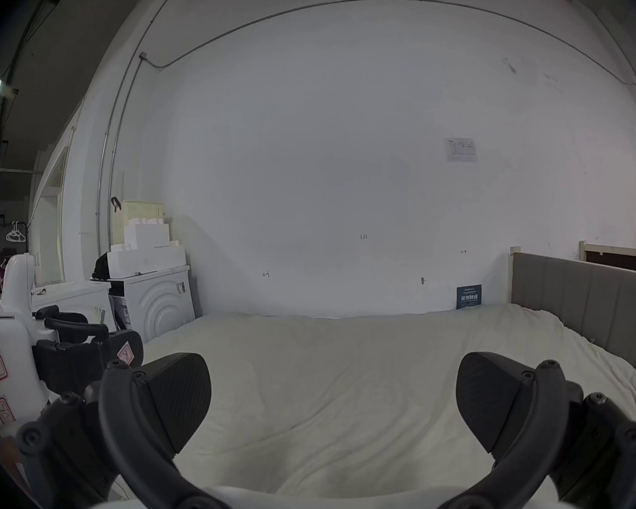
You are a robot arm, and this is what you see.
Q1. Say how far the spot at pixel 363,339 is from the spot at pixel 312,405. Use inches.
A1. Just about 17.6 inches.

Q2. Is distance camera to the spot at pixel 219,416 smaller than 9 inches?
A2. nope

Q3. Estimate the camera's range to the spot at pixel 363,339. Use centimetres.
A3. Maybe 92.4 centimetres.

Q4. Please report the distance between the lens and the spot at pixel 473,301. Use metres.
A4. 1.146 metres or so.

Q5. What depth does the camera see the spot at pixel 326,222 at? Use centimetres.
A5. I'd say 132.4 centimetres.

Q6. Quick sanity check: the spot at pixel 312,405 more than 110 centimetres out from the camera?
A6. nope

